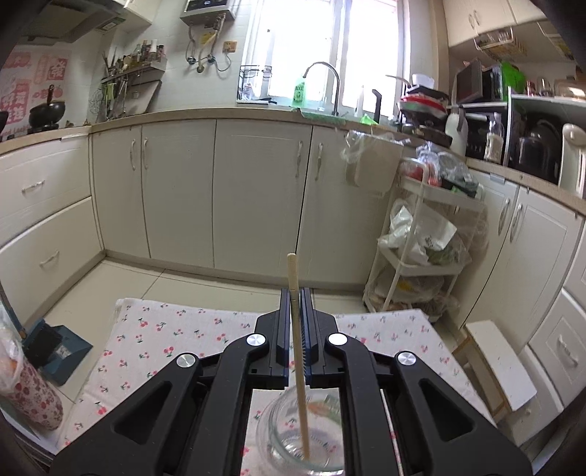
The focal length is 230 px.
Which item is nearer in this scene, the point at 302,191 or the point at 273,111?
the point at 273,111

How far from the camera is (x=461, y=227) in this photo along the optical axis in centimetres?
71.8

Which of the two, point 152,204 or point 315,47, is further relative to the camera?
point 315,47

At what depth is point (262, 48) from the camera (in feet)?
3.649

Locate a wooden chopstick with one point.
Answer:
[297, 352]

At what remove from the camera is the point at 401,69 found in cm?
112.1

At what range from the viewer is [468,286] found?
2.454 feet

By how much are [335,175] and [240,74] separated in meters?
0.973

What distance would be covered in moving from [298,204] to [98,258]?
1.190 m

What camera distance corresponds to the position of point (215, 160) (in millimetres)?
824

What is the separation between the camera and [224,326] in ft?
0.973

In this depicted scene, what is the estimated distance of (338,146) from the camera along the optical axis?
0.788 meters

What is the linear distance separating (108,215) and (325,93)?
58.21 inches

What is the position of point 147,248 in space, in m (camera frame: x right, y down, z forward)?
(-0.743, 0.052, 0.997)

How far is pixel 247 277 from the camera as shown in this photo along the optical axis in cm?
105.8

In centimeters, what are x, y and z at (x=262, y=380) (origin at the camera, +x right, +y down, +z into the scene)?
(-1.0, 4.9, 6.7)

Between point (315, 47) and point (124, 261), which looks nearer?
point (124, 261)

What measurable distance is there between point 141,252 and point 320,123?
3.499 feet

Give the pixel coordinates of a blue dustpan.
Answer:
(51, 352)

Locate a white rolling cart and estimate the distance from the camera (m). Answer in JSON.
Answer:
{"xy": [422, 268], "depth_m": 0.712}
